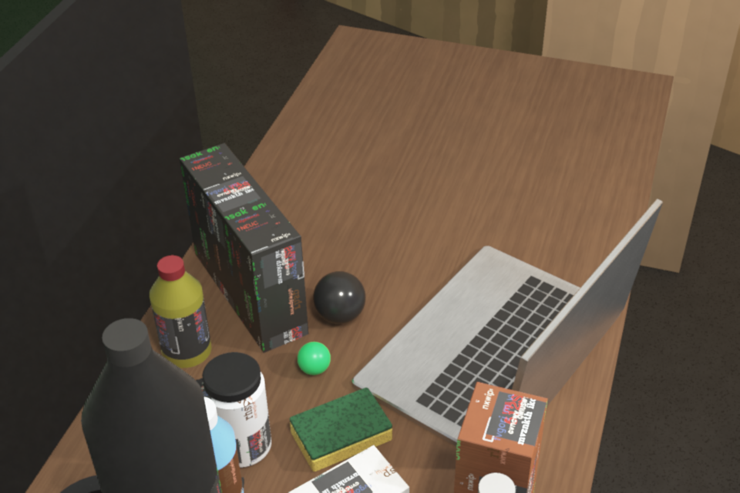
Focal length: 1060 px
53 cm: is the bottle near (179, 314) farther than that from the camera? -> yes
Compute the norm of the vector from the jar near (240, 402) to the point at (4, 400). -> 72 cm
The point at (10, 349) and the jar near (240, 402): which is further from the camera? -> the point at (10, 349)
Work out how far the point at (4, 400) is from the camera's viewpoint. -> 168 cm
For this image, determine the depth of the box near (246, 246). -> 122 cm
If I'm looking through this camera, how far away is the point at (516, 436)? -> 94 cm
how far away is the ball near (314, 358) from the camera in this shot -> 126 cm
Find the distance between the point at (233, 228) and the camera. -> 124 cm
